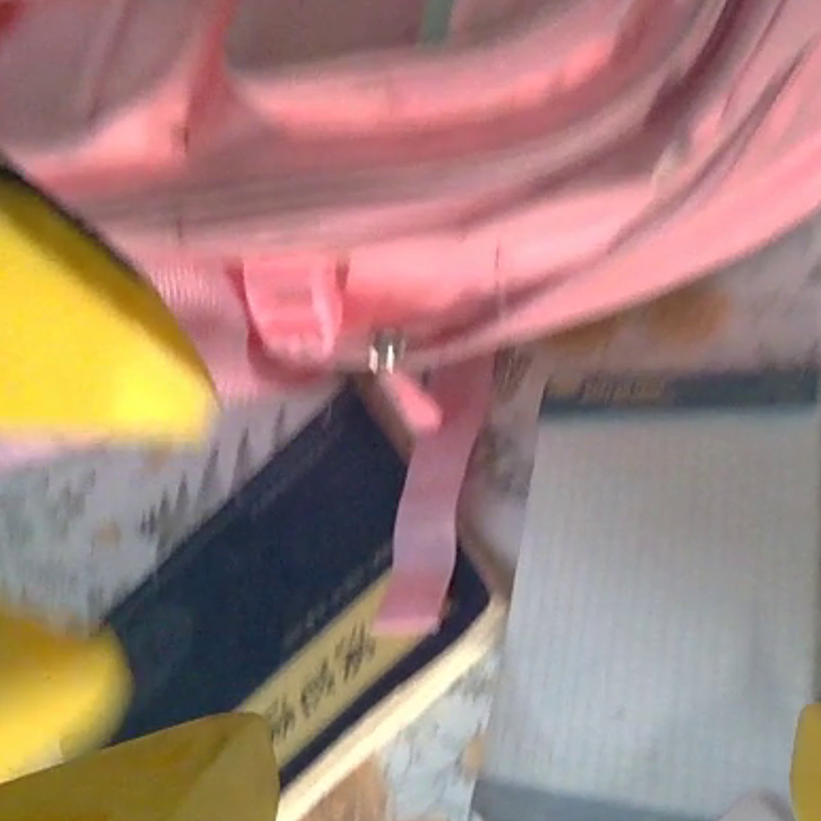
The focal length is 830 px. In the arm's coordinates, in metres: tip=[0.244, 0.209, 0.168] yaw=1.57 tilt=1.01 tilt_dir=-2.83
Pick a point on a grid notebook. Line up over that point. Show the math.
Grid notebook: at (656, 682)
Where the gripper would land: (781, 816)
Error right in the picture ≈ -0.031 m
Error up in the picture ≈ 0.037 m
Picture right, in the arm's axes = (cos(yaw), sin(yaw)) = (cos(1.57), sin(1.57)) = (0.001, 1.000)
Picture up, in the arm's axes = (-sin(yaw), cos(yaw)) = (-1.000, 0.001)
Move = error right × picture right + error up × picture up = -0.031 × (0.001, 1.000) + 0.037 × (-1.000, 0.001) = (-0.037, -0.031) m
New position = tip + move = (0.244, 0.209) + (-0.037, -0.031) = (0.207, 0.178) m
Distance to move = √((-0.037)² + (-0.031)²) = 0.048 m
Lined up before the move (within 0.02 m)? 0.048 ≥ 0.02, so no
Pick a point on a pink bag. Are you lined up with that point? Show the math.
Pink bag: at (344, 189)
Where the gripper would land: (781, 816)
Error right in the picture ≈ -0.091 m
Error up in the picture ≈ 0.178 m
Picture right, in the arm's axes = (cos(yaw), sin(yaw)) = (cos(1.57), sin(1.57)) = (0.001, 1.000)
Picture up, in the arm's axes = (-sin(yaw), cos(yaw)) = (-1.000, 0.001)
Move = error right × picture right + error up × picture up = -0.091 × (0.001, 1.000) + 0.178 × (-1.000, 0.001) = (-0.178, -0.091) m
New position = tip + move = (0.244, 0.209) + (-0.178, -0.091) = (0.066, 0.118) m
Distance to move = √((-0.178)² + (-0.091)²) = 0.200 m
Lined up (within 0.02 m)? 0.200 ≥ 0.02, so no
